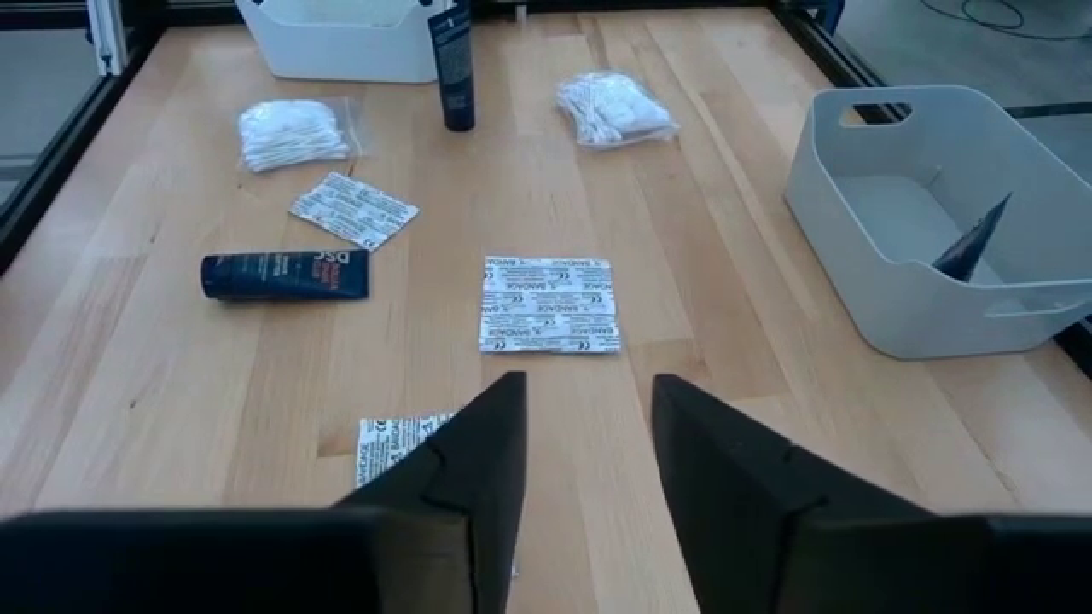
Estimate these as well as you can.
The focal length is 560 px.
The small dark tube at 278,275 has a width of 3 centimeters.
